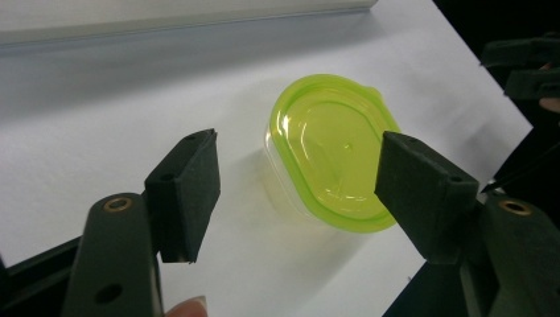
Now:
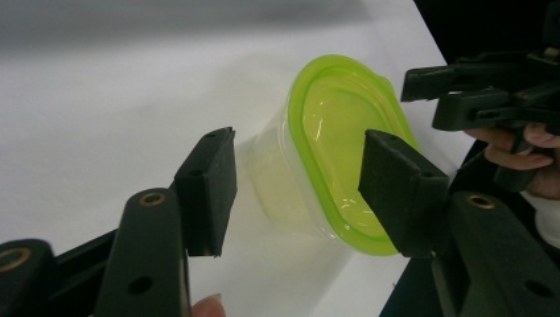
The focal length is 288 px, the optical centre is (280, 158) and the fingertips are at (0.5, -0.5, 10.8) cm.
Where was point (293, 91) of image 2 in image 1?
[275, 106]
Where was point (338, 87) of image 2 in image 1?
[323, 99]
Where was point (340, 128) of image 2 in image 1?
[327, 132]
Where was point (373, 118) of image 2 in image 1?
[361, 122]
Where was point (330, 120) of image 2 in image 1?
[315, 127]
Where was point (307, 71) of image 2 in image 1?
[289, 90]
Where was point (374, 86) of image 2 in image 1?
[360, 95]
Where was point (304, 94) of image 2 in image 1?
[285, 107]
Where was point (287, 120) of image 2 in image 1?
[270, 132]
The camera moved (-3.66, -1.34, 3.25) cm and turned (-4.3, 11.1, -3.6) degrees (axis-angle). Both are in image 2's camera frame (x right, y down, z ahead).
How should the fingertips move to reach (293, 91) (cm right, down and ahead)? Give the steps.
In image 1: (275, 106)
Lens distortion: small
With the camera's turn undone = (275, 106) rotated by (4.3, -11.1, 3.6) degrees = (222, 80)
Disparity in x = 222 − 293 = -71 px
Pixels from centre = 222 − 280 = -58 px
Depth = (focal length × move right − pixels from centre × move ahead) / disparity = (288 × (-3.66) − (-58) × 3.25) / (-71) = (-1054.08 − (-188.5)) / (-71) = -865.58 / (-71) = 12.2 cm
Right of the camera = (x − centre x) × depth / focal length = (293 − 280) × 12.2 / 288 = 0.6 cm
Down from the camera = (y − centre y) × depth / focal length = (91 − 158) × 12.2 / 288 = -2.8 cm
From the fingertips = (right, down, depth) − fingertips = (0.6, -2.8, 12.2) − (0.5, -0.5, 10.8) = (0.1, -2.3, 1.4) cm
Is that point where the fingertips would close? no
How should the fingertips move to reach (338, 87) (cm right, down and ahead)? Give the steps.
In image 1: (323, 99)
Lens distortion: small
With the camera's turn undone = (323, 99) rotated by (4.3, -11.1, 3.6) degrees = (271, 78)
Disparity in x = 271 − 338 = -67 px
Pixels from centre = 271 − 280 = -9 px
Depth = (focal length × move right − pixels from centre × move ahead) / disparity = (288 × (-3.66) − (-9) × 3.25) / (-67) = (-1054.08 − (-29.25)) / (-67) = -1024.83 / (-67) = 15.3 cm
Right of the camera = (x − centre x) × depth / focal length = (338 − 280) × 15.3 / 288 = 3.1 cm
Down from the camera = (y − centre y) × depth / focal length = (87 − 158) × 15.3 / 288 = -3.8 cm
From the fingertips = (right, down, depth) − fingertips = (3.1, -3.8, 15.3) − (0.5, -0.5, 10.8) = (2.6, -3.3, 4.5) cm
Is that point where the fingertips would close? no
